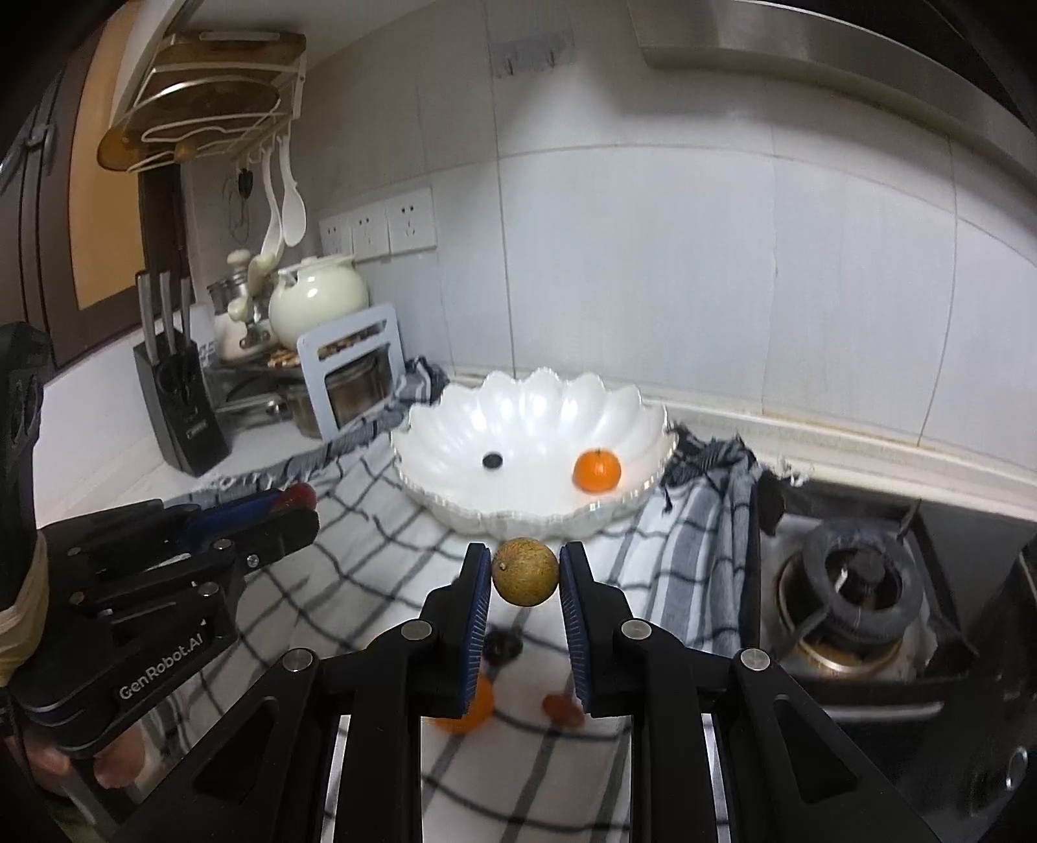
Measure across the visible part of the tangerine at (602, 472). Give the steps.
Actual size ≈ 4.8 cm
Edges: (572, 472), (621, 472)
Size in pixels = 621 − 572 = 49 px
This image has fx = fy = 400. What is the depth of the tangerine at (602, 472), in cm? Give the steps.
Depth = focal length × actual size ÷ size in pixels = 400 × 4.8 ÷ 49 = 39.2 cm
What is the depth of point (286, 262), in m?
0.635
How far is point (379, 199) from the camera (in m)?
0.494
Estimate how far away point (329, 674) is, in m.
0.064
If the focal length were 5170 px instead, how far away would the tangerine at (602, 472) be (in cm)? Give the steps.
Depth = focal length × actual size ÷ size in pixels = 5170 × 4.8 ÷ 49 = 506.4 cm
